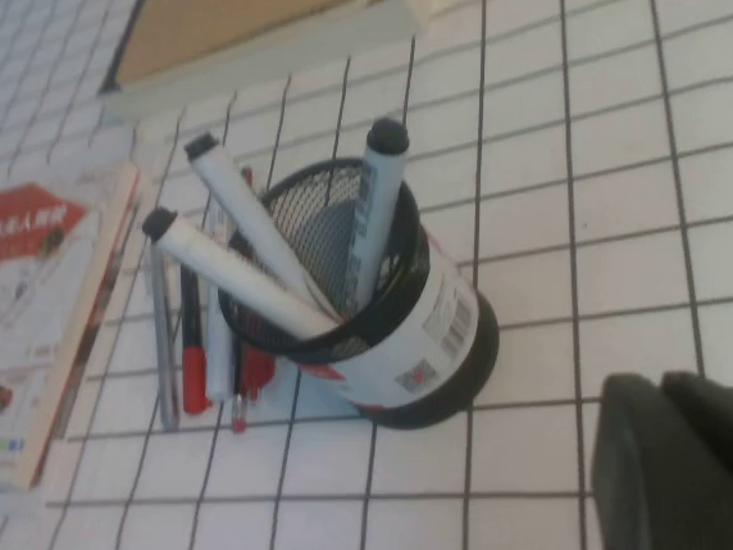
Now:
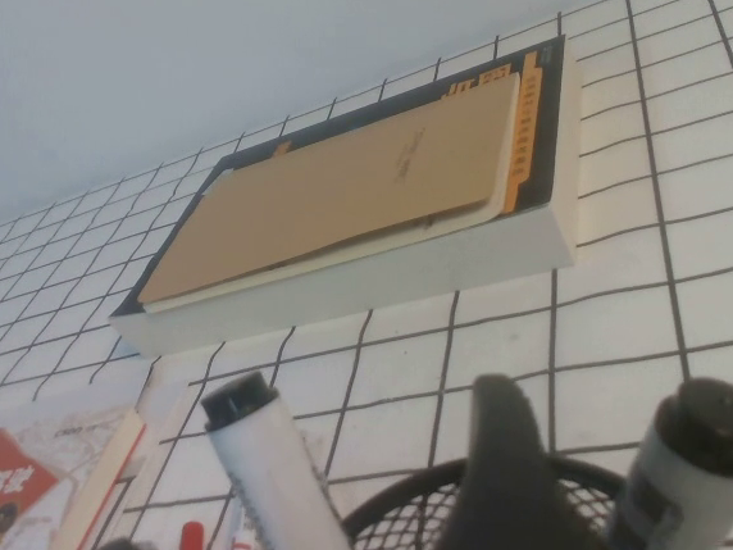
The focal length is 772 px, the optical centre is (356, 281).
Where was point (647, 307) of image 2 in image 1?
[466, 62]
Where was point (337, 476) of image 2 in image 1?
hidden
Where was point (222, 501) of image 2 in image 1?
[202, 213]
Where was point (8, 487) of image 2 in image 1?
[51, 219]
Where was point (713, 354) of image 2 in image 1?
[496, 91]
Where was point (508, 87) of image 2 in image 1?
out of view
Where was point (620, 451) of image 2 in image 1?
[437, 155]
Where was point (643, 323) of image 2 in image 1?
[461, 73]
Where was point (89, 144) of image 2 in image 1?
out of view
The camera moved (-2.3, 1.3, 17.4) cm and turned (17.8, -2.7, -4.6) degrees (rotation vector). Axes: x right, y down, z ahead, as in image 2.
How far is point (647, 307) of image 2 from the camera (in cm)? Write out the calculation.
Match in image 1: (466, 62)
Lens distortion: small
With the camera's turn undone = (466, 62) rotated by (-17.8, 2.7, 4.6) degrees = (506, 317)
Parallax in x = 506 - 647 = -141 px
Pixels from centre = 506 - 356 = 150 px
Depth = (focal length · move right - pixels from centre · move ahead) / parallax = (772 · (-2.3) - 150 · 17.4) / (-141) = (-1775.6 - 2610) / (-141) = -4385.6 / (-141) = 31.1 cm
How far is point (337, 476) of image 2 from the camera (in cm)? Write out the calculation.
Match in image 1: hidden, so can't triangulate
Depth ≈ 31.9 cm
